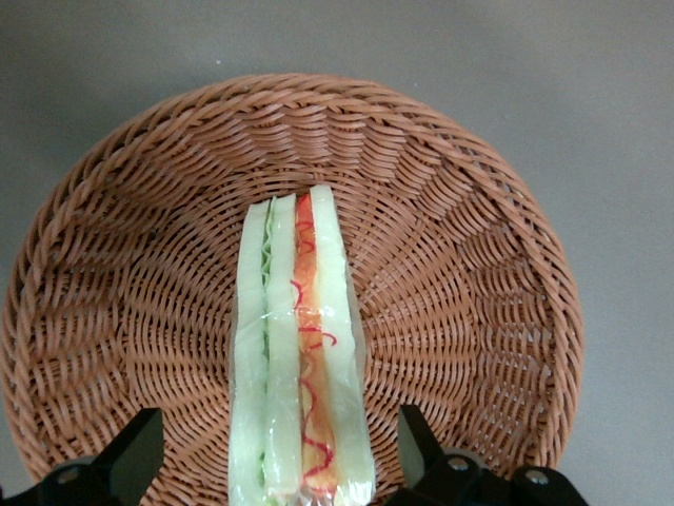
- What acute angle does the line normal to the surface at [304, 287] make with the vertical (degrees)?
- 43 deg
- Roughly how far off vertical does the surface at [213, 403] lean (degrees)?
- 88 deg
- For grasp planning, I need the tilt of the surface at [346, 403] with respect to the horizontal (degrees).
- 44 deg
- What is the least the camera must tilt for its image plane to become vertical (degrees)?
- 83 deg
